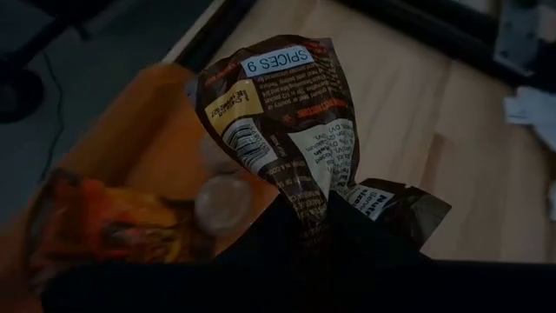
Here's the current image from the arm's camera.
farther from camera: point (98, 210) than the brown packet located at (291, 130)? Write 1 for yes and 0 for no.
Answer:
1
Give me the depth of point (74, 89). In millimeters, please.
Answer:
Around 1223 mm.
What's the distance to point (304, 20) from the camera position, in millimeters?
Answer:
Around 335 mm.
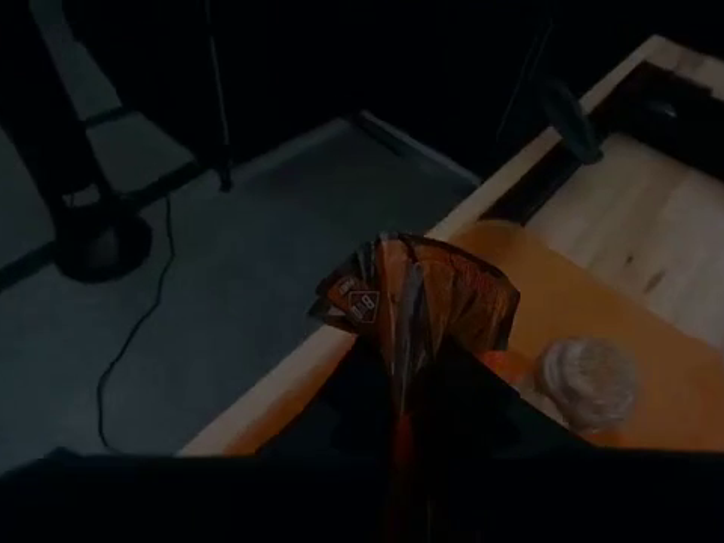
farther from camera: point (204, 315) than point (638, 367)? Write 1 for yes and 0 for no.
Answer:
1
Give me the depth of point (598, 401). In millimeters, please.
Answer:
Around 189 mm.
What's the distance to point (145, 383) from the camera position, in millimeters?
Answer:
Around 1177 mm.
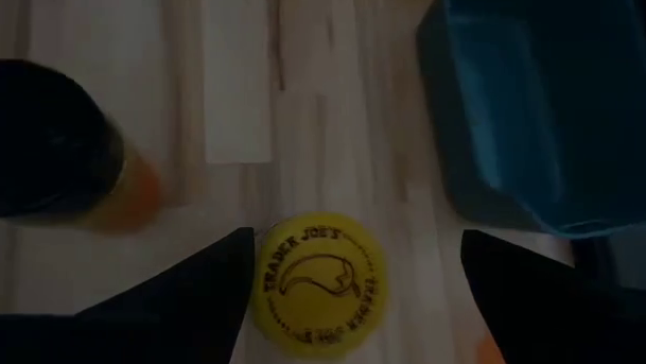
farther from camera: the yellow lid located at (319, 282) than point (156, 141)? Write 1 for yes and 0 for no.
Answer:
0
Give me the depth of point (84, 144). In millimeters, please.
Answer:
Around 99 mm.
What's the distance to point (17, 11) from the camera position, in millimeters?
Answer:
Around 200 mm.
